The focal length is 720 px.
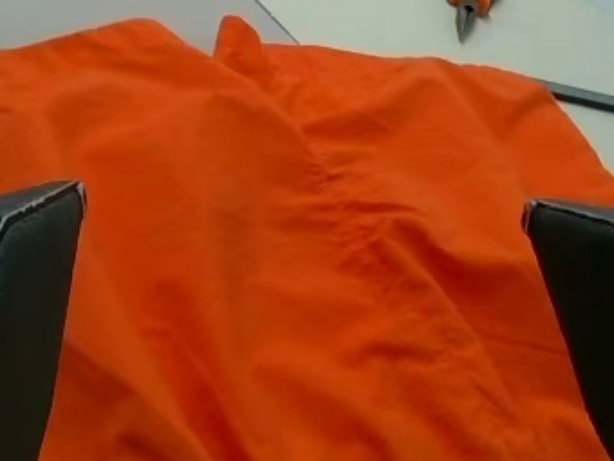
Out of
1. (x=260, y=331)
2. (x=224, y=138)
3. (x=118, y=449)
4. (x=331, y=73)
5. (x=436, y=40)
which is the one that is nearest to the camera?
(x=118, y=449)

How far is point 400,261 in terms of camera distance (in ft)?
0.999

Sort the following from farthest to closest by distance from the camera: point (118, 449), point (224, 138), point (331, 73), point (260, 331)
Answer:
point (331, 73), point (224, 138), point (260, 331), point (118, 449)

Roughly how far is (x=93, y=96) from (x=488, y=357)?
0.209 metres

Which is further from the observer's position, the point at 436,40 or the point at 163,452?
the point at 436,40

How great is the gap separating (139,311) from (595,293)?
194 millimetres

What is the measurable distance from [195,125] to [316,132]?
66mm

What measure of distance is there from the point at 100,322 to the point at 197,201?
0.078 m

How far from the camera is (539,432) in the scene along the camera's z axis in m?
0.273

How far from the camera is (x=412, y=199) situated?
0.332 meters

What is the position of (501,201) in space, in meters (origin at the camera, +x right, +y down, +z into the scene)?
(0.092, -0.015, 0.348)

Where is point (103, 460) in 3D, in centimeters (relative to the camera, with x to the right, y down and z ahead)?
(-6.1, 6.8, 21.6)

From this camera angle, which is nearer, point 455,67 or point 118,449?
point 118,449

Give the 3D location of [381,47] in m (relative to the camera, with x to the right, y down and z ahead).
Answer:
(0.052, -0.129, 0.499)

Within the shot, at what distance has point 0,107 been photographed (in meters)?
0.312

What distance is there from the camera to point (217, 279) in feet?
0.900

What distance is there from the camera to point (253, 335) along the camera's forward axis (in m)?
0.267

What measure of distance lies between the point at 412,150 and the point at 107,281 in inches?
7.23

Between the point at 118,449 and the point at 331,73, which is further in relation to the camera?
the point at 331,73

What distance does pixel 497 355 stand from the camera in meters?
0.289

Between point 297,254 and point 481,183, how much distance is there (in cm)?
11.0

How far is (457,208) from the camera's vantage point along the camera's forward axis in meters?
0.340

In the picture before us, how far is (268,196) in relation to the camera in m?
0.322
